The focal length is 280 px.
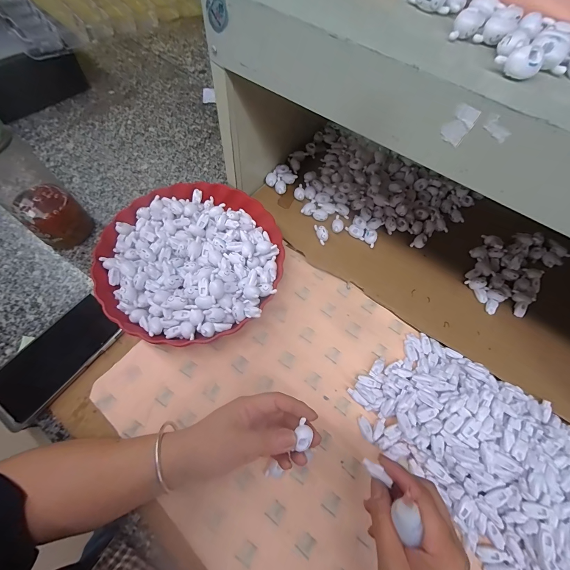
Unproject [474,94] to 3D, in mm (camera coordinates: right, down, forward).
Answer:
(123, -124, 184)

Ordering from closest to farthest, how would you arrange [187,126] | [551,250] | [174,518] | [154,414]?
[174,518]
[154,414]
[551,250]
[187,126]

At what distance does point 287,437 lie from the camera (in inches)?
10.07

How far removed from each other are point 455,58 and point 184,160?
1.471 feet

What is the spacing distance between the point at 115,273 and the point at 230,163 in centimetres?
21.1

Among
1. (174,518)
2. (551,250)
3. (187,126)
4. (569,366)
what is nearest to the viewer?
(174,518)

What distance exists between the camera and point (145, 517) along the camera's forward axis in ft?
0.98

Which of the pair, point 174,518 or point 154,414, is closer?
point 174,518

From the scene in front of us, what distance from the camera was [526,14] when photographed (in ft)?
0.70

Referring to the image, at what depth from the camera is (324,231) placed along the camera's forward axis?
0.43m

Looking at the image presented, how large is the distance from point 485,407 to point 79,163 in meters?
0.71

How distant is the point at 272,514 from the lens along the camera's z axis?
0.30 meters

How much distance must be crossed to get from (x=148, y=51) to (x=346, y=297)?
2.441ft

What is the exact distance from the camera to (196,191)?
1.403 feet

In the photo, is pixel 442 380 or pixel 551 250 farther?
pixel 551 250

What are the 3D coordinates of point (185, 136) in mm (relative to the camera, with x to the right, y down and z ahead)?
(-194, -290, 551)

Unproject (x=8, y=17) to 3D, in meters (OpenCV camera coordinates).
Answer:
(-0.469, -0.454, 0.476)

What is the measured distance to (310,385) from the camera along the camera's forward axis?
1.198 feet

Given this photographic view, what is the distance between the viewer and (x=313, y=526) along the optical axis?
0.993 feet

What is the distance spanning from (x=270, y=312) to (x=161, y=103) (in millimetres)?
512

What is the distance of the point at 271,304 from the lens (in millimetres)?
408

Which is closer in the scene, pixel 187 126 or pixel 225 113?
pixel 225 113

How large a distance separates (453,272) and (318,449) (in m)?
0.31
